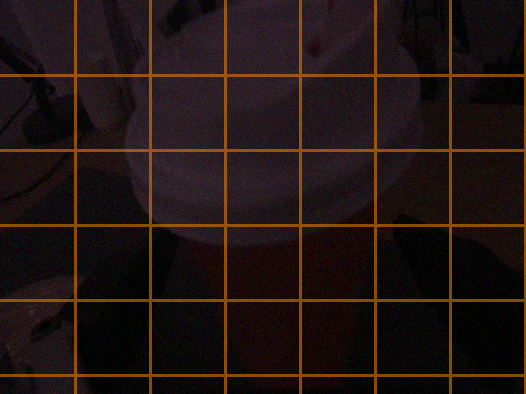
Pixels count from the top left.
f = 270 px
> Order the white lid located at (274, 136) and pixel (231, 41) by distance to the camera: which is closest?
Comparing the white lid located at (274, 136) with pixel (231, 41), the nearer to the camera is the white lid located at (274, 136).
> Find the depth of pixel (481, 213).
The scene depth at pixel (481, 213) is 27.5 cm.
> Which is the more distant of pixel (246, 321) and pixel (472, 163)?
From the camera's viewpoint, the farther of pixel (246, 321) and pixel (472, 163) is pixel (472, 163).
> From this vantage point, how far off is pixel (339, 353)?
The camera's distance to pixel (339, 353) comes out to 11.6 cm.
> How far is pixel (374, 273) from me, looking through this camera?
Seen from the camera, pixel (374, 273) lies at a depth of 24.9 cm.
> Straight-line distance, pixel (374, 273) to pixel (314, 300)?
Measured point to point, pixel (374, 273) and pixel (314, 300) are 19.0 cm apart.
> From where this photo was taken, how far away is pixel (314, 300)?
From where the picture was taken, pixel (314, 300) is about 8.3 cm away.
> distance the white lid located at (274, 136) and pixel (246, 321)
A string stretched from the white lid located at (274, 136) to pixel (246, 321) would measure 5.8 cm.
